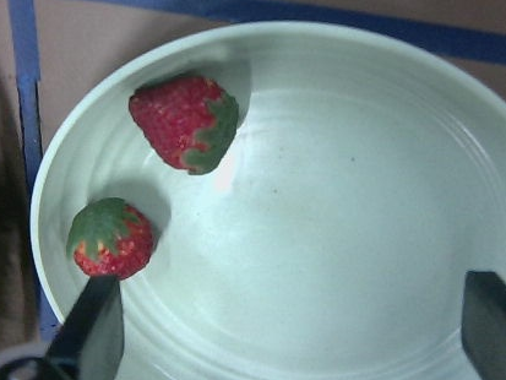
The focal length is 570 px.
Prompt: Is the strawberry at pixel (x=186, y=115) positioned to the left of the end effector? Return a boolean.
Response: True

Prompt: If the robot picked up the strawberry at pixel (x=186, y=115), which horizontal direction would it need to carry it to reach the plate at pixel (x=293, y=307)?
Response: Right.

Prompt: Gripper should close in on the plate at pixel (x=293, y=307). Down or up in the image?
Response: Down.

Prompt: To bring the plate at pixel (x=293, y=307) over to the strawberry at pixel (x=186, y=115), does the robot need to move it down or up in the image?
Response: Up.

